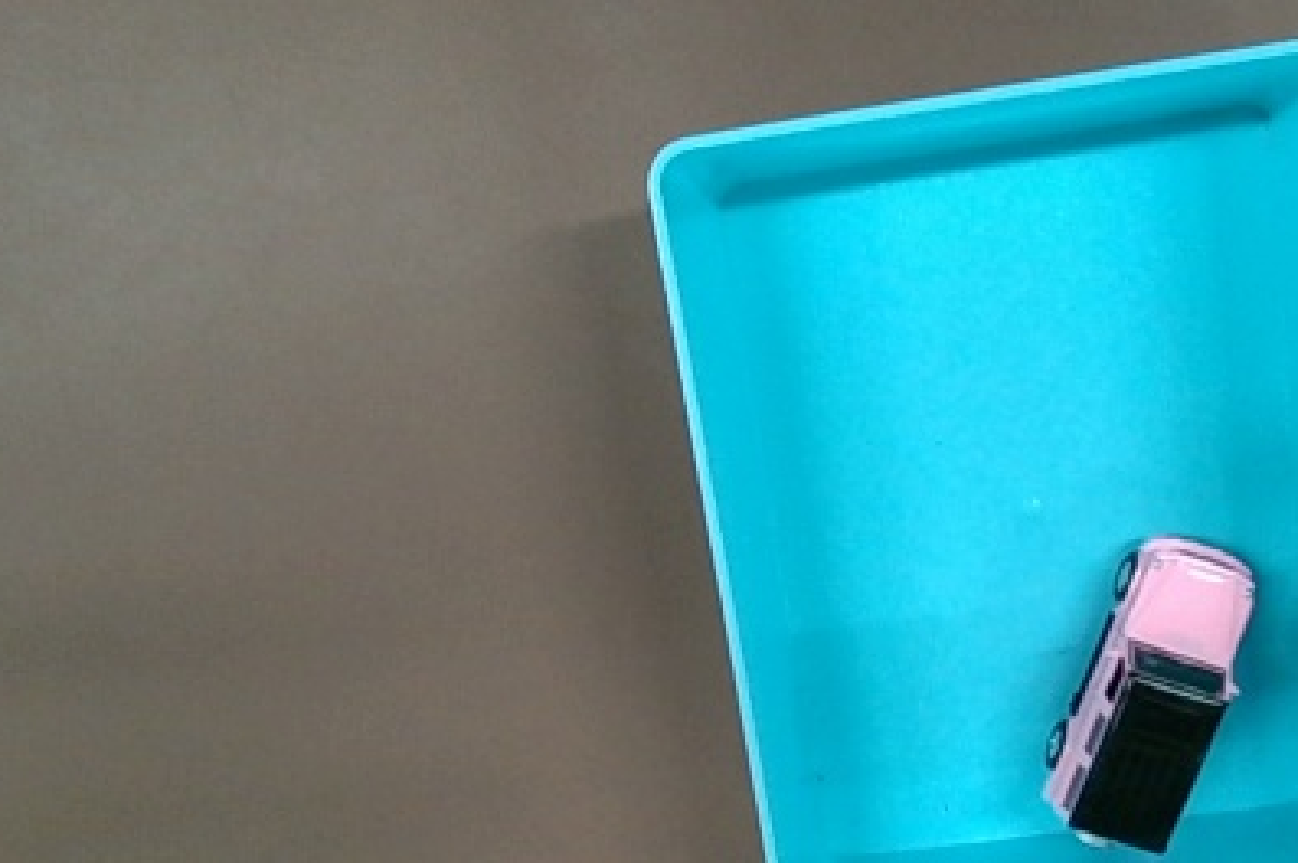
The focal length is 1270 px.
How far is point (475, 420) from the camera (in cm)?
53.1
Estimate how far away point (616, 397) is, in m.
0.526
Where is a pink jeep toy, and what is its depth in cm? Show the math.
Location: (1129, 743)
Edges: (1090, 840), (1211, 546)
Size in pixels = √((1211 - 1090)² + (840 - 546)²) = 318 px
Real size ≈ 12.8 cm
Depth = focal length · real size / size in pixels = 1270 · 12.8 / 318 = 51.1 cm
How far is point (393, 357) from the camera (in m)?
0.525
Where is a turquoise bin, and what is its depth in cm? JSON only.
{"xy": [1005, 335], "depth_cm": 51.6}
